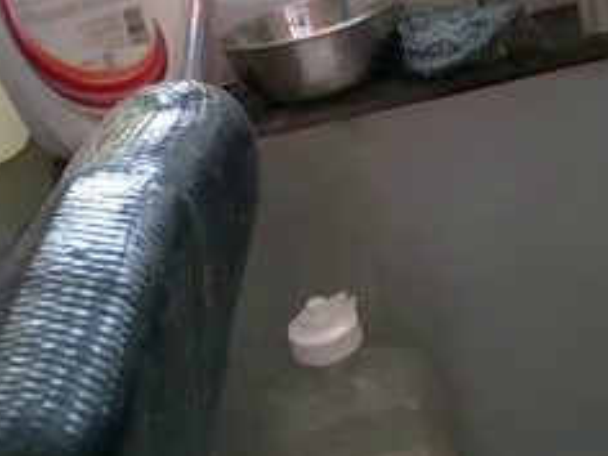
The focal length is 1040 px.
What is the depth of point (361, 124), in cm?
46.5
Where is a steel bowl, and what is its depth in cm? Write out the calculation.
Position in the image: (302, 52)
Edges: (236, 68), (393, 29)
Size in the image = sqrt((393 - 236)^2 + (68 - 29)^2) = 162 px
Actual size ≈ 7.4 cm
Depth = focal length * actual size / size in the image = 1040 * 7.4 / 162 = 47.5 cm
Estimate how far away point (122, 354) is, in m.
0.060
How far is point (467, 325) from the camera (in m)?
0.495
